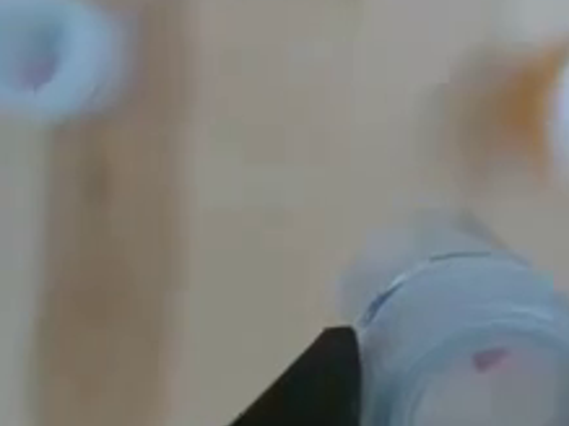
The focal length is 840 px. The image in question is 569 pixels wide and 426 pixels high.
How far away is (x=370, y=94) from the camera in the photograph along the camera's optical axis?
260mm

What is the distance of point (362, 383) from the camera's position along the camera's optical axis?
93 millimetres

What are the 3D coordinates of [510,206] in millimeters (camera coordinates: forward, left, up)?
(264, -73, 2)

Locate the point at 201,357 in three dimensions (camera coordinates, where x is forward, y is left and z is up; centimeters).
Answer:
(26.8, 2.5, -4.5)

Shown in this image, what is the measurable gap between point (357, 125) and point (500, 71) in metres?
0.048

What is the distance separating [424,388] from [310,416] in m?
0.016

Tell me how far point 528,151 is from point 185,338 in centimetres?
12.2

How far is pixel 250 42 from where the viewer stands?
0.257 metres

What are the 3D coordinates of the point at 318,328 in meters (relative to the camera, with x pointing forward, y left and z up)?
(0.268, -0.012, -0.037)

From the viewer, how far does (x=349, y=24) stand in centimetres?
25.7

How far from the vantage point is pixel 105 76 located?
10.13 inches

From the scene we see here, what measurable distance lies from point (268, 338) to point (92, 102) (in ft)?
0.293

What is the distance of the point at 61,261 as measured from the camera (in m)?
0.264

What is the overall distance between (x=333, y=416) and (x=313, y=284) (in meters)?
0.186

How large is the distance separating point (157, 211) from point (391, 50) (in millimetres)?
86

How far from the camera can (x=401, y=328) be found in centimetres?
9.6

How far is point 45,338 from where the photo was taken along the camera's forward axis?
26.7 centimetres

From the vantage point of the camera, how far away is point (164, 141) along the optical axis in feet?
0.853
